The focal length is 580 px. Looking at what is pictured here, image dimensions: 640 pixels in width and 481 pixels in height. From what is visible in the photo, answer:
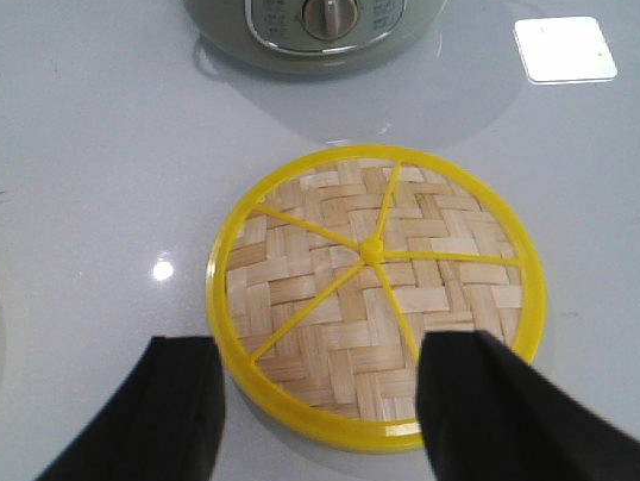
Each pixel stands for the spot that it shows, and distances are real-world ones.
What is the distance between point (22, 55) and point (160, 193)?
22.2cm

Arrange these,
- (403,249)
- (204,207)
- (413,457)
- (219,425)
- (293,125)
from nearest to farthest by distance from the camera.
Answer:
(219,425)
(413,457)
(403,249)
(204,207)
(293,125)

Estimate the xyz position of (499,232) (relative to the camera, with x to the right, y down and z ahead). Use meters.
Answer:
(0.122, -0.005, 0.404)

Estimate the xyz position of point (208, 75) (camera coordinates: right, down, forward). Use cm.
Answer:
(-10.0, -14.9, 52.2)

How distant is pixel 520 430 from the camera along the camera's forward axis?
0.282ft

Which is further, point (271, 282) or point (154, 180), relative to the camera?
point (154, 180)

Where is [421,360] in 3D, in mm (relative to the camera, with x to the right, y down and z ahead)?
(19, 22, 110)

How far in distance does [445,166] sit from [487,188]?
0.035 meters

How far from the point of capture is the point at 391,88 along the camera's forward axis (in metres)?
0.510

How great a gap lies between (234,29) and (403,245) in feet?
0.744

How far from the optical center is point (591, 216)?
1.438ft

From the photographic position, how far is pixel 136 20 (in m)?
0.564

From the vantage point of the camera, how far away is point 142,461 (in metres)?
0.078

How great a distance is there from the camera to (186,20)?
56.2cm

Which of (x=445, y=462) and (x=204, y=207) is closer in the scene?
(x=445, y=462)

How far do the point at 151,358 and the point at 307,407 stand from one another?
0.839ft

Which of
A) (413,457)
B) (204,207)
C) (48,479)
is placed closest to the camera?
(48,479)

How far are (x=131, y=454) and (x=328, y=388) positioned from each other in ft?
0.905

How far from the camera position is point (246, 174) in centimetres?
46.4

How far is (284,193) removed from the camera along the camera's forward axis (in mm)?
423

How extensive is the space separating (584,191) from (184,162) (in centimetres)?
31.1

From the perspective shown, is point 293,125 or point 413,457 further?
point 293,125

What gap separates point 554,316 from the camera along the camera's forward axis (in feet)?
1.306
